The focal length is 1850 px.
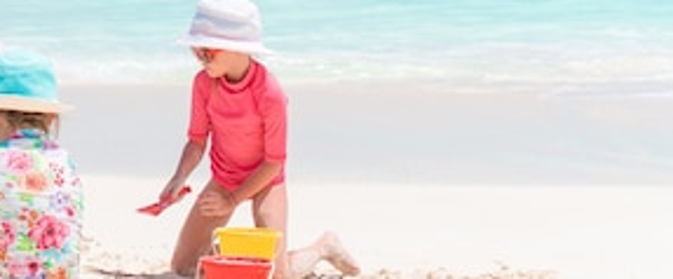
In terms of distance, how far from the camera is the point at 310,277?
18.6 feet

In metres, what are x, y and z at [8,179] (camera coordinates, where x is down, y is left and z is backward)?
(0.10, 0.78, -4.39)

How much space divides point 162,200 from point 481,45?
20.4ft

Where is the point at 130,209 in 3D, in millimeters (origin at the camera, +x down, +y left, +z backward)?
(255, 746, -6677)

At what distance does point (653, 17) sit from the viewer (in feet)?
41.7

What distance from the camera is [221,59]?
5.49 meters

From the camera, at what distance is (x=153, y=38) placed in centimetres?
1174

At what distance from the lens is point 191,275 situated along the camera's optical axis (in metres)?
5.77

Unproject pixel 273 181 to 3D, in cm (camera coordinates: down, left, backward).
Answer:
(13, 20, -577)

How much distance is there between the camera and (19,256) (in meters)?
4.46

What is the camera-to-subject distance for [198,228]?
575 cm

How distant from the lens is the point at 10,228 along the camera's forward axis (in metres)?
4.44

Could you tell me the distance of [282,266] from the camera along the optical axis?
5.56 meters

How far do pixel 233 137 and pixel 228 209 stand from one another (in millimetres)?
225
